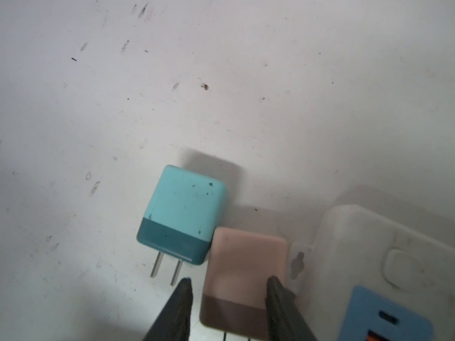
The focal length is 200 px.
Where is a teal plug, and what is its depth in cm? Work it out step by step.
Position in the image: (183, 214)
Opposite edges: (145, 212), (211, 239)
Span in the image = √((211 − 145)² + (239 − 212)²) = 71 px
Real span ≈ 4.0 cm
Distance from the camera = focal length × real span / span in the image = 200 × 4.0 / 71 = 11.3 cm
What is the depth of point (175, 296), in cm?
8.0
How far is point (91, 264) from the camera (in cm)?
13.6
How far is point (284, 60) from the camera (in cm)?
15.6
